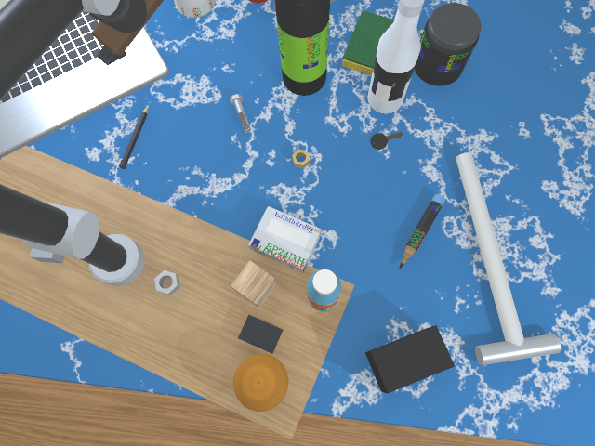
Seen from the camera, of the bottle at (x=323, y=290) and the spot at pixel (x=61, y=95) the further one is the spot at pixel (x=61, y=95).
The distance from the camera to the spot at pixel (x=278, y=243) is 28.3 in.
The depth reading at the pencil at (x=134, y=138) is 31.4 in.
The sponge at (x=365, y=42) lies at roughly 32.2 in from the camera.
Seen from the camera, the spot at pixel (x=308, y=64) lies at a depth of 29.1 in.
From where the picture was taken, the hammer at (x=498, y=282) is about 27.4 in away.
